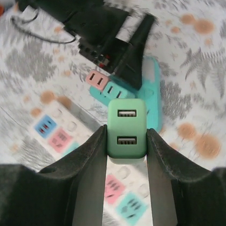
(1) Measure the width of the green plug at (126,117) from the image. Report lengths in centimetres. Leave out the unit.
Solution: 2.4
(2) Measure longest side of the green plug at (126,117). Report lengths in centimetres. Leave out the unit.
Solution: 4.0
